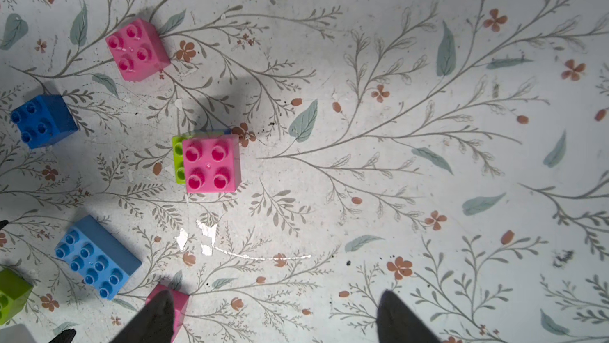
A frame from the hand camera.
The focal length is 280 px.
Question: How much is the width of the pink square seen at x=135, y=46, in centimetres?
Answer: 3.5 cm

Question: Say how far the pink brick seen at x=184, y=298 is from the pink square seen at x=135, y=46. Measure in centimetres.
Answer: 20.3 cm

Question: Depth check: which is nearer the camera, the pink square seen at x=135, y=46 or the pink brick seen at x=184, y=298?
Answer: the pink square

